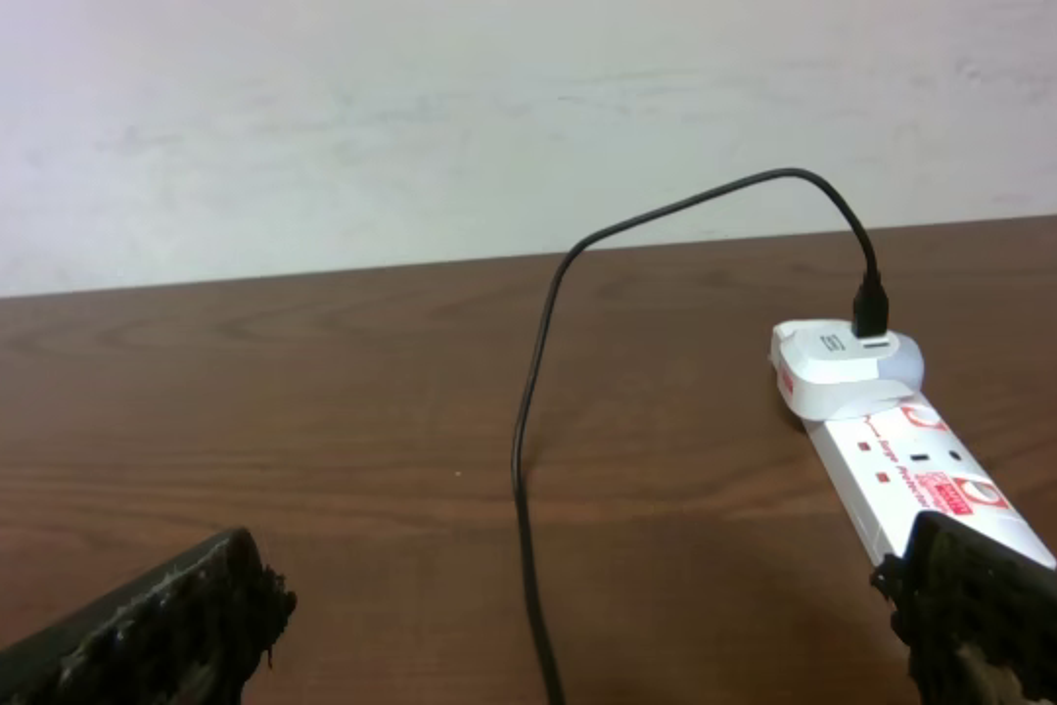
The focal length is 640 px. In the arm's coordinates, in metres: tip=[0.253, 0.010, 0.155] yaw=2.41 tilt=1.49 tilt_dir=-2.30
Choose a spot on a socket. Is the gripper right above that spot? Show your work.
Socket: pixel (917, 467)
Spot straight below the gripper: below the picture
Error right in the picture ≈ 0.152 m
Error up in the picture ≈ 0.169 m
Picture right, in the arm's axes = (cos(yaw), sin(yaw)) = (cos(2.41), sin(2.41)) = (-0.744, 0.668)
Picture up, in the arm's axes = (-sin(yaw), cos(yaw)) = (-0.668, -0.744)
Move = error right × picture right + error up × picture up = 0.152 × (-0.744, 0.668) + 0.169 × (-0.668, -0.744) = (-0.226, -0.024) m
Target = tip + move = (0.253, 0.010) + (-0.226, -0.024) = (0.027, -0.014) m
Distance to move = √((-0.226)² + (-0.024)²) = 0.227 m
Lined up (within 0.02 m)? 0.227 ≥ 0.02, so no
